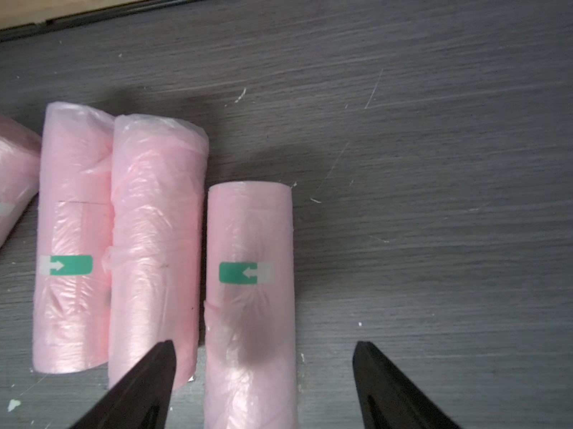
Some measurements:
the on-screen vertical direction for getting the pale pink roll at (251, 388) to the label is up
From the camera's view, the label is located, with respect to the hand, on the left.
